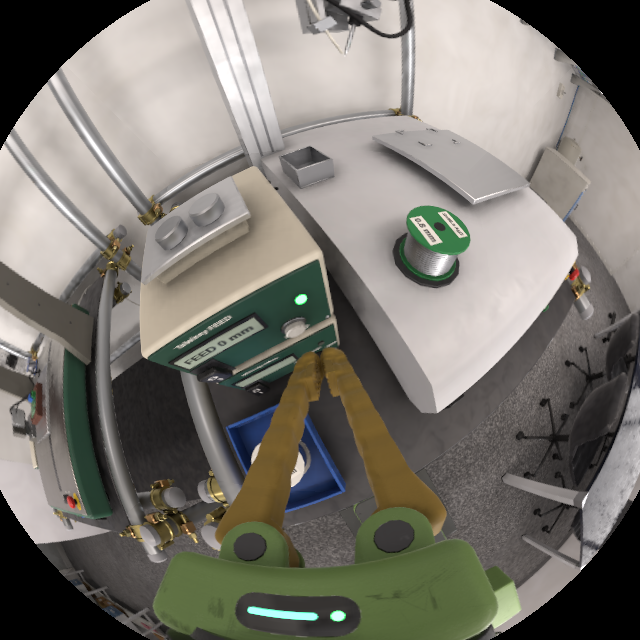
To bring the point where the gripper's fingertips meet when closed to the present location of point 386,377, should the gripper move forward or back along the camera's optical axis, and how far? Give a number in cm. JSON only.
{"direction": "forward", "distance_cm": 11.3}

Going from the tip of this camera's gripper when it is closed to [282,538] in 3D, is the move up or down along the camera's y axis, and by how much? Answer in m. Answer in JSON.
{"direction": "down", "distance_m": 0.019}

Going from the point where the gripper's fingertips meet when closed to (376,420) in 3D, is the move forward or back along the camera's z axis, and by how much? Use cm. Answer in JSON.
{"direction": "back", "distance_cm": 9.1}

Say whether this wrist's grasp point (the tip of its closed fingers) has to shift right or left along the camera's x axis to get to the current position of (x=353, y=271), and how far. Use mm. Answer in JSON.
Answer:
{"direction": "right", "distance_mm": 34}

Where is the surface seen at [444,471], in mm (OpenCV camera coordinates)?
(739, 900, 928)

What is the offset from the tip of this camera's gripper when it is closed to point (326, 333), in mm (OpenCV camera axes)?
(5, -22, 61)

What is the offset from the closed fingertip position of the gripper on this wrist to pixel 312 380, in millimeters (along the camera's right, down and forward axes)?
(-6, 2, -37)

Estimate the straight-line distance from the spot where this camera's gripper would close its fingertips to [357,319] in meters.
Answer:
0.165

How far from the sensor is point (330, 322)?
219mm

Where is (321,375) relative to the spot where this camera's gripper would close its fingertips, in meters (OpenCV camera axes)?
(-0.001, 0.007, -0.006)

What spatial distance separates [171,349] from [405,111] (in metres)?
1.000

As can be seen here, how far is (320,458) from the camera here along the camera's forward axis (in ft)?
0.814

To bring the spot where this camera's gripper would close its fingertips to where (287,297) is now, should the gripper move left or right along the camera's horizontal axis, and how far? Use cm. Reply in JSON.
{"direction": "left", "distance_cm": 2.4}

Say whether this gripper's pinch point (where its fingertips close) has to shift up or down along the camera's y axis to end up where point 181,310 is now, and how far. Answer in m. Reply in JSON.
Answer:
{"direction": "up", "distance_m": 0.042}

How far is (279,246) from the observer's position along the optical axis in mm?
134

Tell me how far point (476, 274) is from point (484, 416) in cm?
20.7

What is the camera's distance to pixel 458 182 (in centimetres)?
22.4

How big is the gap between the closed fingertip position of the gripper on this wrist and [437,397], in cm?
11.1

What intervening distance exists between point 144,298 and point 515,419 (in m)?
1.804

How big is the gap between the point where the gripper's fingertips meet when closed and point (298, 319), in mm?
42
